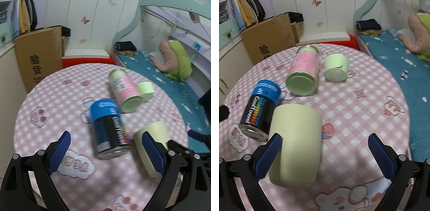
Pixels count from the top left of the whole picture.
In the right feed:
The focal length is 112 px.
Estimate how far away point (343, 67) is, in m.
0.229
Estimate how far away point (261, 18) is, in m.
0.956
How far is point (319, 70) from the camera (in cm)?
30.5
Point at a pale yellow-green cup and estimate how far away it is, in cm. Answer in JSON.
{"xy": [295, 144], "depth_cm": 11.9}
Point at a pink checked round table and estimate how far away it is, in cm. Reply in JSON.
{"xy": [370, 113], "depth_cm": 20.7}
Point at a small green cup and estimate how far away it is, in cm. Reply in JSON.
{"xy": [336, 67], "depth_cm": 22.7}
